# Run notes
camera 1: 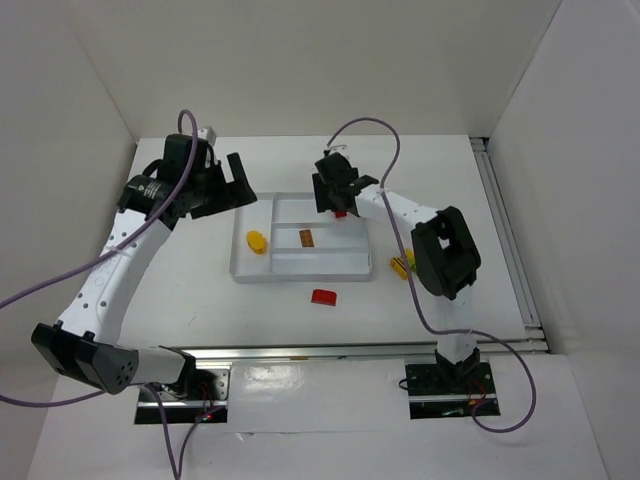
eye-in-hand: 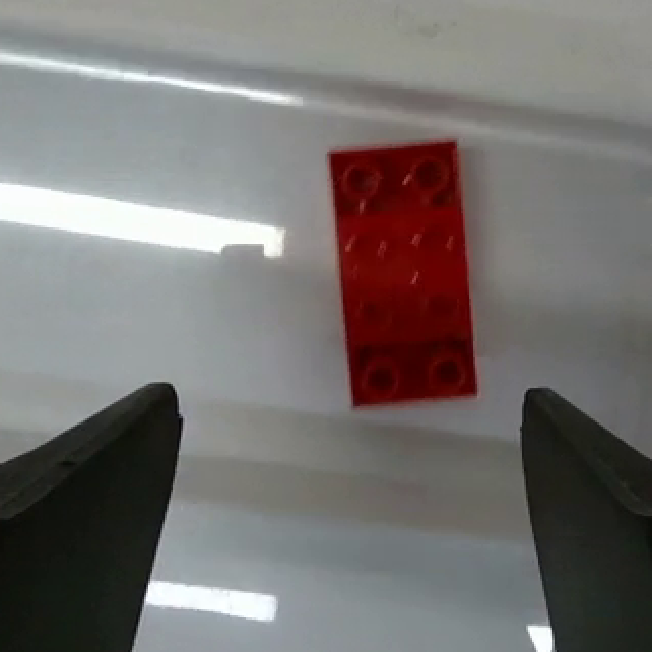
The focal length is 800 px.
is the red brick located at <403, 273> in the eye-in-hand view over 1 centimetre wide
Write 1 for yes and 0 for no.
1
